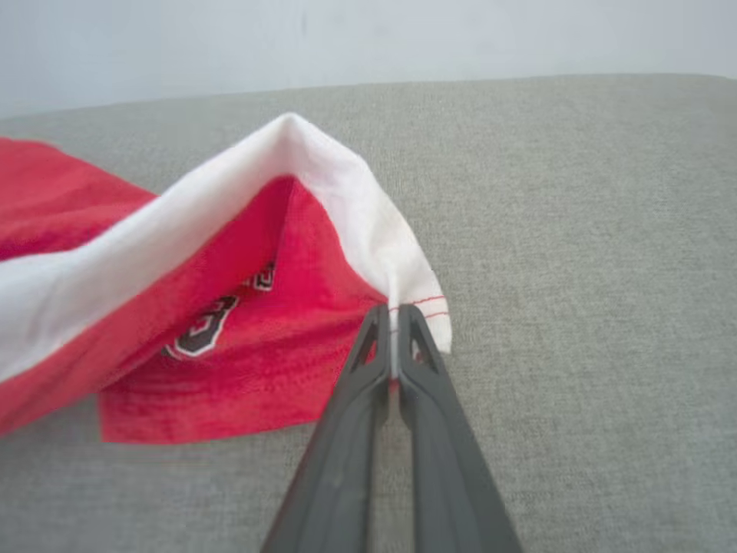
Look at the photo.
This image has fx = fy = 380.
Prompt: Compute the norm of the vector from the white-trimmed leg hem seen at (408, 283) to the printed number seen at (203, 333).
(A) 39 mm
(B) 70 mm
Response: (B) 70 mm

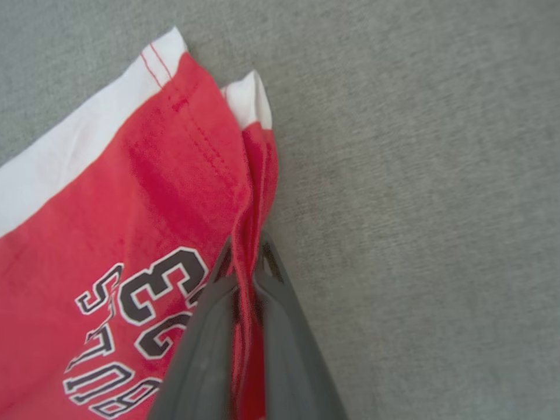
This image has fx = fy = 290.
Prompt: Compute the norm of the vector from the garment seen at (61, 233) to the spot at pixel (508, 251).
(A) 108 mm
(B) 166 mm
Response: (B) 166 mm

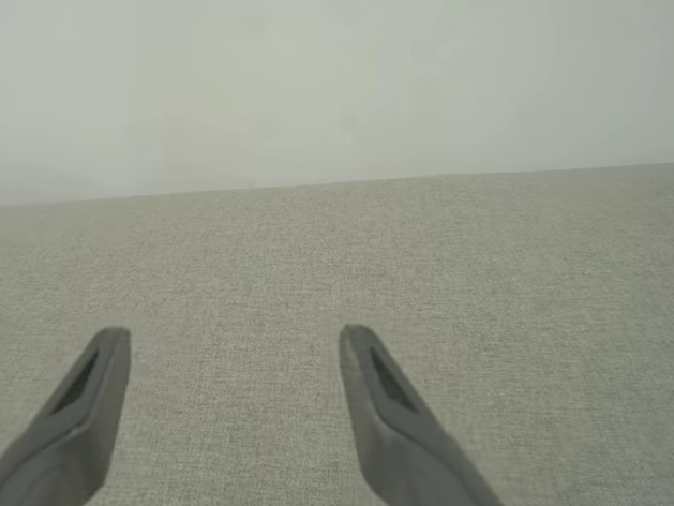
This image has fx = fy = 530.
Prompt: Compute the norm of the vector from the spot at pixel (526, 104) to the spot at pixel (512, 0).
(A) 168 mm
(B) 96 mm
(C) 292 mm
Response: (B) 96 mm

